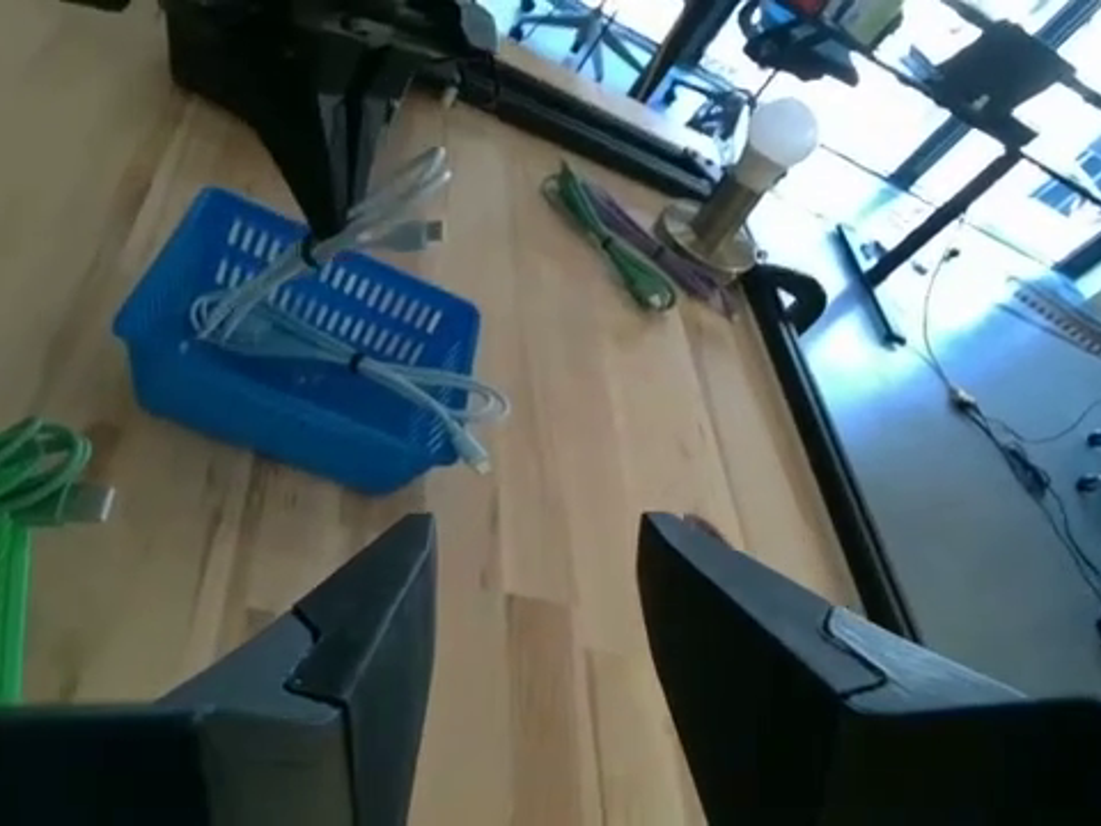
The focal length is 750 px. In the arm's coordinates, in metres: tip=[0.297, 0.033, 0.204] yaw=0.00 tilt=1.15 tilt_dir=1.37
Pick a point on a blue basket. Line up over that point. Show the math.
Blue basket: at (292, 345)
Where the gripper would land: below the image
Offset right in the image: about -0.031 m
Offset up in the image: about 0.221 m
Image right, in the arm's axes = (cos(yaw), sin(yaw)) = (cos(0.00), sin(0.00)) = (1.000, 0.000)
Image up, in the arm's axes = (-sin(yaw), cos(yaw)) = (0.000, 1.000)
Move = offset right * image right + offset up * image up = -0.031 * (1.000, 0.000) + 0.221 * (0.000, 1.000) = (-0.031, 0.221) m
Target = tip + move = (0.297, 0.033) + (-0.031, 0.221) = (0.266, 0.254) m
Distance to move = sqrt((-0.031)^2 + 0.221^2) = 0.223 m
Lined up already (within 0.02 m)? 0.223 >= 0.02, so no
